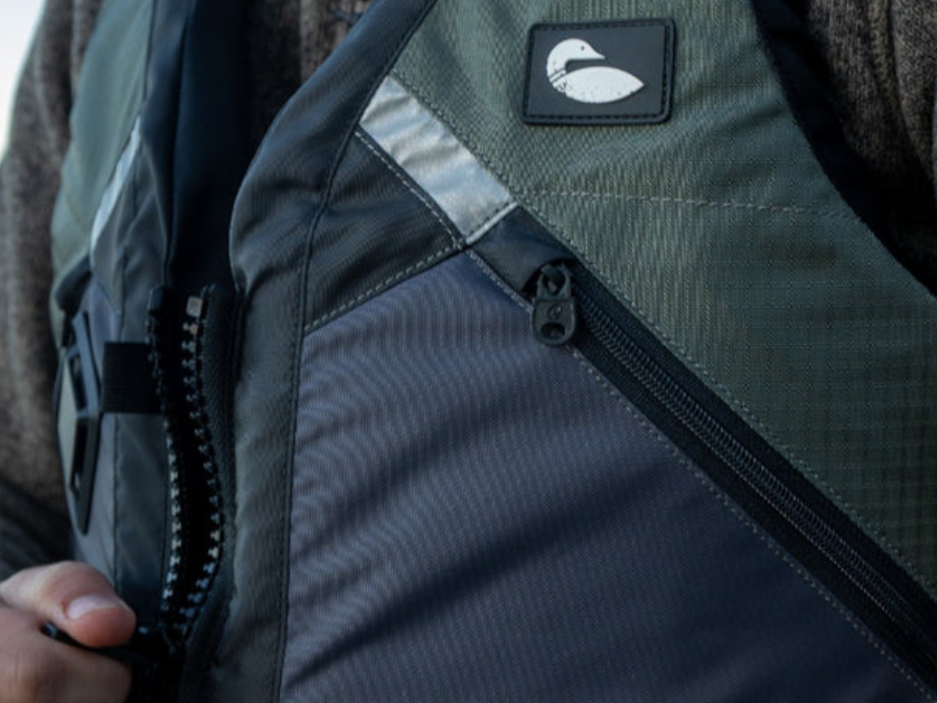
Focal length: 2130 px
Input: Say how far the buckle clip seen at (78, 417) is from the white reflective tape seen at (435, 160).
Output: 20.3 cm.
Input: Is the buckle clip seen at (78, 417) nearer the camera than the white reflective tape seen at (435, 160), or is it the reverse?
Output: The white reflective tape.
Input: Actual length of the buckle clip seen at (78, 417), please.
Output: 8.2 cm.
